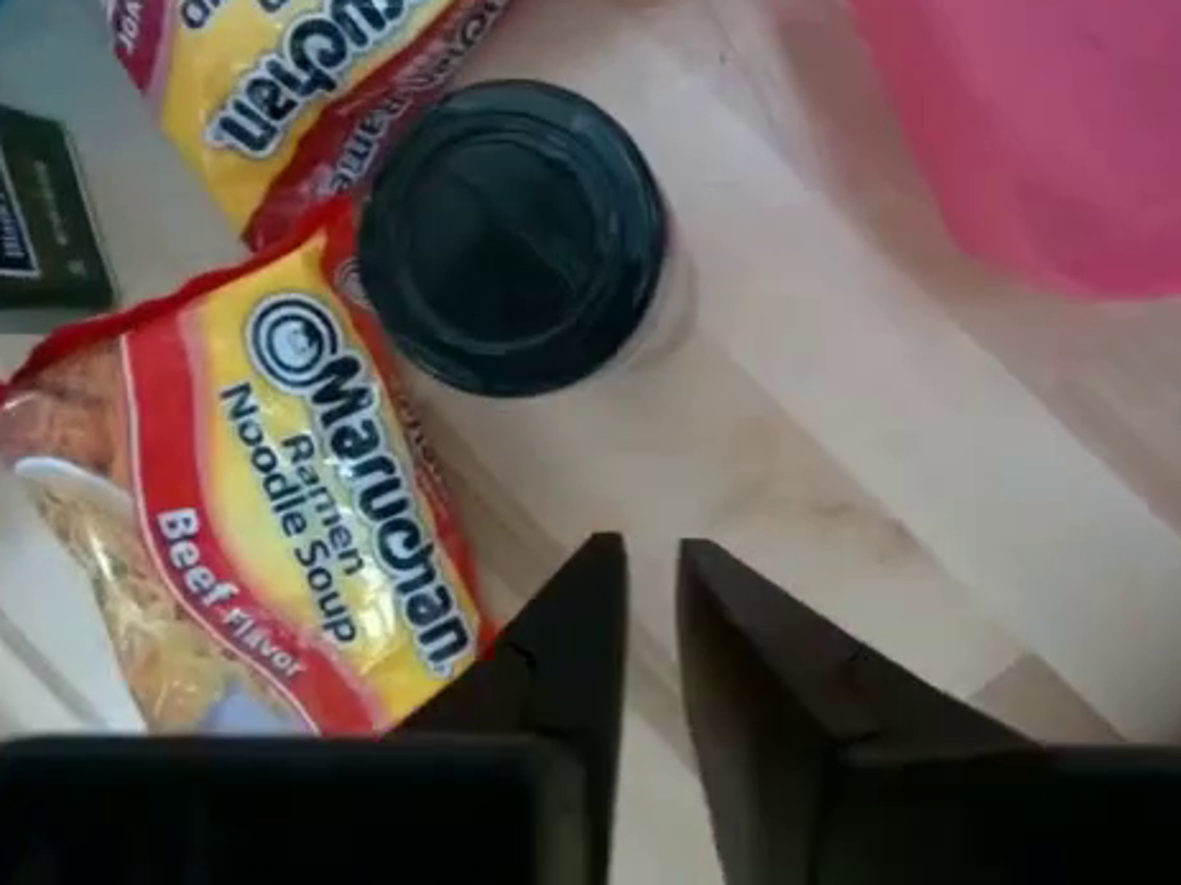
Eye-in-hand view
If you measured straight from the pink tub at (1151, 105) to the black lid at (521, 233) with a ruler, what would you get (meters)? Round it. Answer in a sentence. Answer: Measured in 3D, the distance from the pink tub to the black lid is 0.17 m.
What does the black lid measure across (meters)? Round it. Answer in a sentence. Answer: The width across the black lid works out to 0.04 m.
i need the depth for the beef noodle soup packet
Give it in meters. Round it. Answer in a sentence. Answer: The beef noodle soup packet is at a depth of 0.20 m.
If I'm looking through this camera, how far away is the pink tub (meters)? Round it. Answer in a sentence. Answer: The pink tub appears at a camera distance of 0.19 m.
